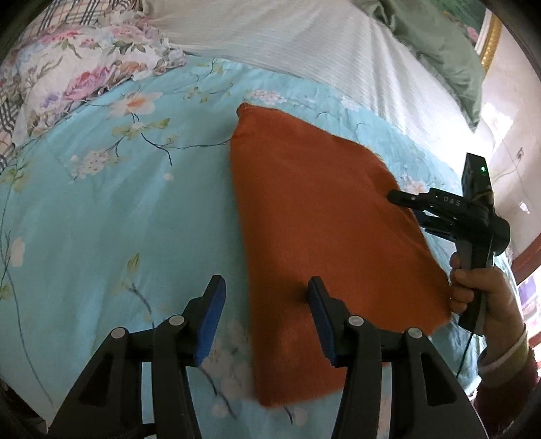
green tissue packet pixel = Not visible.
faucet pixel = Not in the image.
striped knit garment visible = NO.
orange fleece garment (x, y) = column 325, row 230
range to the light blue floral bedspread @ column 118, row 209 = 6.0 in.
